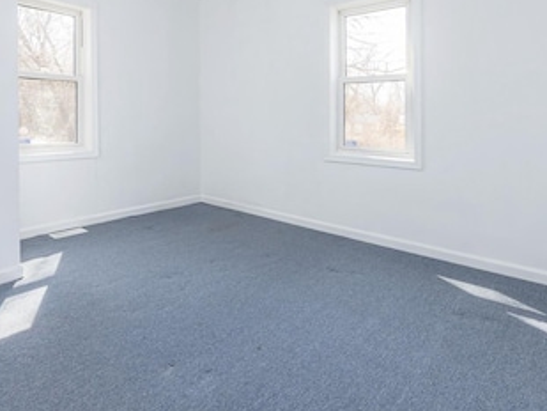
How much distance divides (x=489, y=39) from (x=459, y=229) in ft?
4.64

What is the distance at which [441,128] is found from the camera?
3408mm

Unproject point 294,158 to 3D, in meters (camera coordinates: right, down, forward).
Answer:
(0.20, -0.52, 4.43)

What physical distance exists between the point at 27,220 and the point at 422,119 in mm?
3515

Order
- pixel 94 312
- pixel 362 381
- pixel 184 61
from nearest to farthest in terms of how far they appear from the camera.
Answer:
1. pixel 362 381
2. pixel 94 312
3. pixel 184 61

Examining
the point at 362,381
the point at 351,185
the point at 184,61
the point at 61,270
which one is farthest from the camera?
the point at 184,61

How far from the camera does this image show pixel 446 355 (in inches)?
87.7

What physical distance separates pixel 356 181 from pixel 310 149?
59cm

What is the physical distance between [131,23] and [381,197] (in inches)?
122

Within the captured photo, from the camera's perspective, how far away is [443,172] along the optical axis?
136 inches

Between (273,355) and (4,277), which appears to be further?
(4,277)

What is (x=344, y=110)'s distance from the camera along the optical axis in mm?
4121

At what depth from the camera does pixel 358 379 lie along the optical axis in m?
2.01

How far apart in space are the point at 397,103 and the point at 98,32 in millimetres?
2946

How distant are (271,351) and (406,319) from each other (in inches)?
33.0

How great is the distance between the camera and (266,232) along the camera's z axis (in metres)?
4.19

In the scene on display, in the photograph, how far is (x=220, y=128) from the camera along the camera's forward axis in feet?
16.6

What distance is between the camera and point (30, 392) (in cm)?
179

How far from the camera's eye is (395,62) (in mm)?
3718

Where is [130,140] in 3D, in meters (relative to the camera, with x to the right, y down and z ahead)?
(-1.58, -0.73, 4.50)

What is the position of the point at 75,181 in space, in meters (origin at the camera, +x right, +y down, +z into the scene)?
(-1.96, -0.26, 4.06)

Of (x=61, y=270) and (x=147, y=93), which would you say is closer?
(x=61, y=270)

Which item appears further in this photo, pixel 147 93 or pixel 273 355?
pixel 147 93
